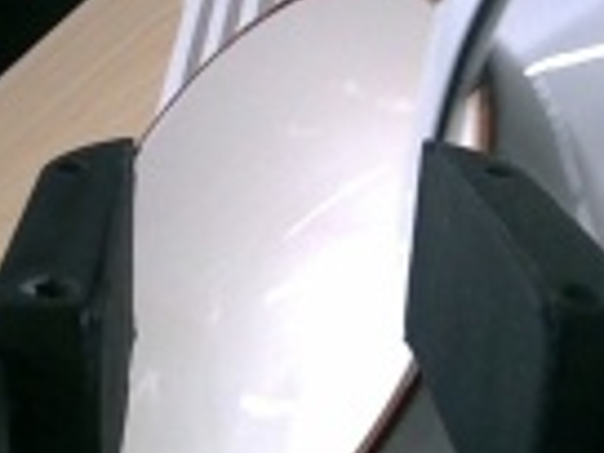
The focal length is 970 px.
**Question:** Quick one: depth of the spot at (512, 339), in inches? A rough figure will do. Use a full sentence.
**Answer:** The spot at (512, 339) has a depth from the camera of 3 in.

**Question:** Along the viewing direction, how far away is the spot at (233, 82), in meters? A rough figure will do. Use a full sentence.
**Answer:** In camera coordinates, the spot at (233, 82) has a depth of 0.21 m.

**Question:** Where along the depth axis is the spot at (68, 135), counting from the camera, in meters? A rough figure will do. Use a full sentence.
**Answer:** The spot at (68, 135) sits 0.47 m from the camera.

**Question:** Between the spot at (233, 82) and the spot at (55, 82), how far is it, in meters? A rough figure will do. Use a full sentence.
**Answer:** The spot at (55, 82) and the spot at (233, 82) are 0.35 m apart.

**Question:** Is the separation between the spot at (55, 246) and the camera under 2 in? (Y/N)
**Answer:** N

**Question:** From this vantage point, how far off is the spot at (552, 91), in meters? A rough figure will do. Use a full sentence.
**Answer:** The distance between the lens and the spot at (552, 91) is 0.22 m.

